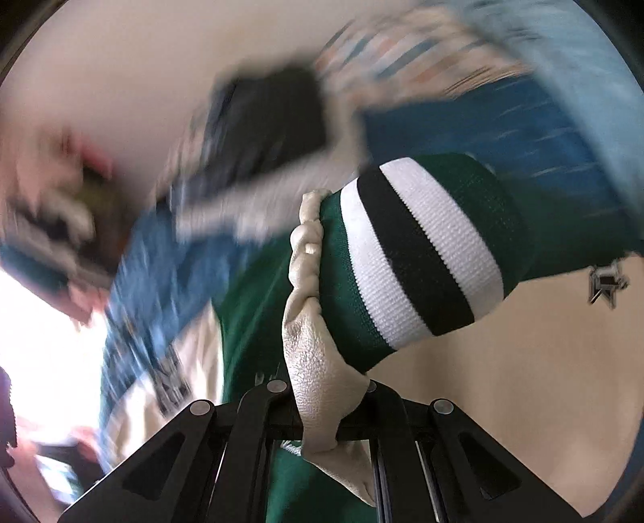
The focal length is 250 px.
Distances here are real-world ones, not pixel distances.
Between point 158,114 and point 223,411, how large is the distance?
121.5cm

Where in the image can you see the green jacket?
(250, 322)

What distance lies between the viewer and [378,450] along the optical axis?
0.06 m

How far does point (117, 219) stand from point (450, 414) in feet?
6.61

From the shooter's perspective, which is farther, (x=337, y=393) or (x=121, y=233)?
(x=121, y=233)

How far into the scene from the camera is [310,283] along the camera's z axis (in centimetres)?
7.7

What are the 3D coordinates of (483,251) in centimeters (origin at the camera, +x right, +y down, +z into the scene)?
(4.0, -0.5, 5.1)

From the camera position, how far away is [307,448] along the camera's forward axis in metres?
0.07

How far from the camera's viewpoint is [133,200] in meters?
1.31

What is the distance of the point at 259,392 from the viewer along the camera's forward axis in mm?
77

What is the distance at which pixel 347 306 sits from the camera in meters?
0.07

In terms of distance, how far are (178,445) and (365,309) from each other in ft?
0.23

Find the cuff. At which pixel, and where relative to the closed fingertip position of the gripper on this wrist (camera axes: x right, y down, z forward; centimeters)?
(423, 250), offset (2.4, -4.2, -7.2)

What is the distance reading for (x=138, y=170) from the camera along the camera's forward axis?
41.79 inches

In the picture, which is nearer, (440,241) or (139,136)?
(440,241)

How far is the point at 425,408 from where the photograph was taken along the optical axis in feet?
0.23

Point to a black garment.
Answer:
(274,121)

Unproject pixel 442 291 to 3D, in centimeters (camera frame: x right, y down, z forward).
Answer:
(3.0, 0.5, 5.6)

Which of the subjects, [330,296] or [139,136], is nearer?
[330,296]

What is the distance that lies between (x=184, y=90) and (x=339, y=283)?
107.6 cm
